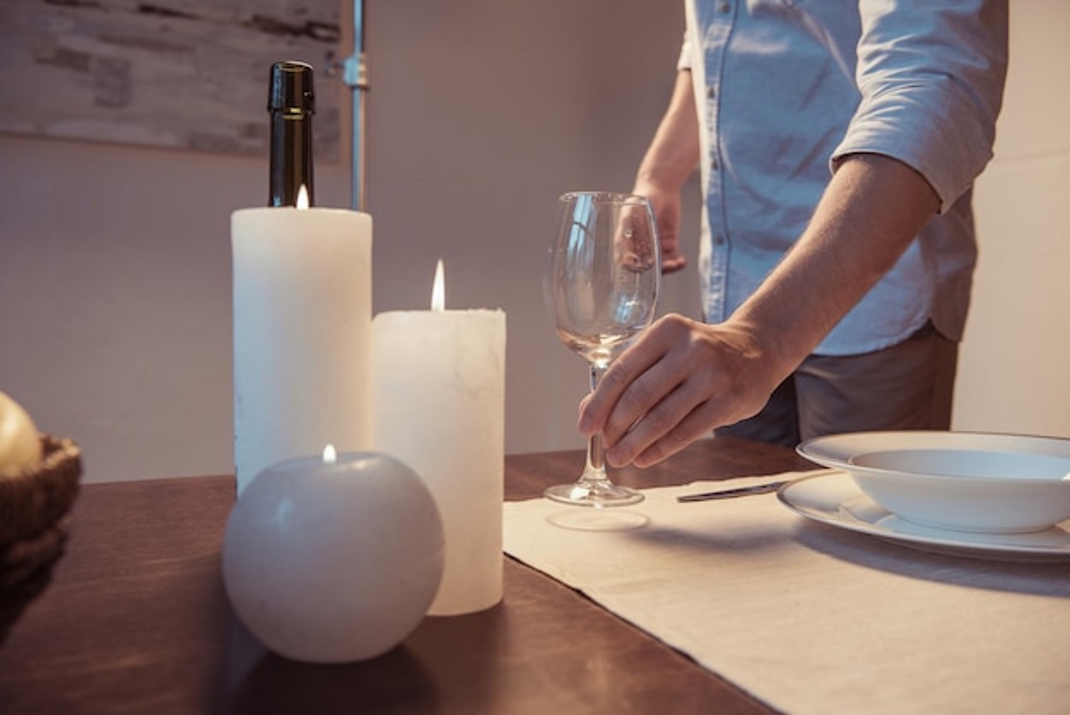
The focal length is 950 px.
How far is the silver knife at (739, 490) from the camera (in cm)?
77.9
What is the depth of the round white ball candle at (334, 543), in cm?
39.4
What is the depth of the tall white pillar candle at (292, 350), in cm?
51.1
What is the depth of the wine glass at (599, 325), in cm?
74.1
